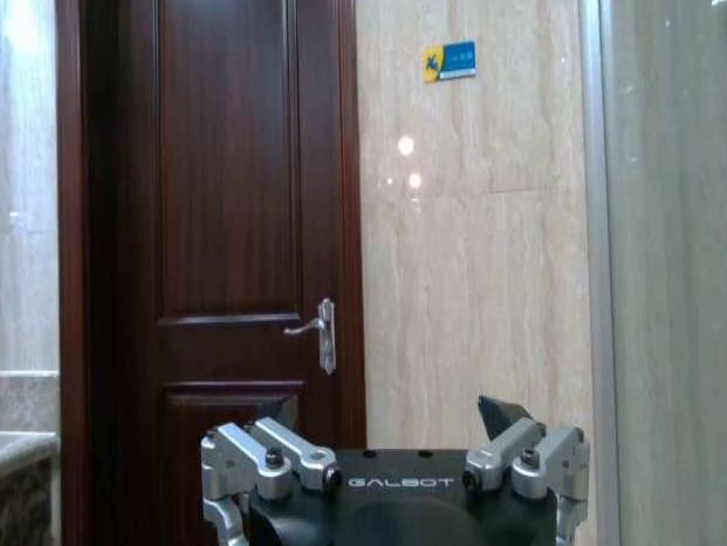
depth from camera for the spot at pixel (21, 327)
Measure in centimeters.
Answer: 103.7
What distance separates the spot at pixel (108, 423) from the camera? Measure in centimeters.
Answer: 104.3
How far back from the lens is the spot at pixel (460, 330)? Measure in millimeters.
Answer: 849
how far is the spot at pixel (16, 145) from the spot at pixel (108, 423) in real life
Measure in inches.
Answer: 24.9
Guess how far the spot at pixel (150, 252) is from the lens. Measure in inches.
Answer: 43.1
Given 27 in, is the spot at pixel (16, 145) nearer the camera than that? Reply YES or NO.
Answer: NO
